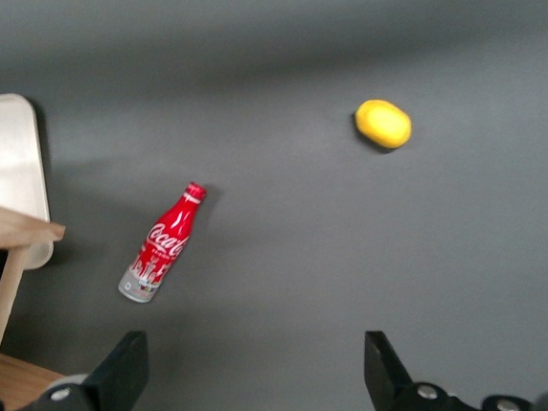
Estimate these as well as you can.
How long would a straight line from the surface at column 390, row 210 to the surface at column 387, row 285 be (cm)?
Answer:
about 11.7 cm
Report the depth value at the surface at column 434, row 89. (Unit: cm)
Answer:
about 55.3 cm
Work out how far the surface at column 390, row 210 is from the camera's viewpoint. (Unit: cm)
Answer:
about 56.2 cm
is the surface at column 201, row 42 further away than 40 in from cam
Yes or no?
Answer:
no
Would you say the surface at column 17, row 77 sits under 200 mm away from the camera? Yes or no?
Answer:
no
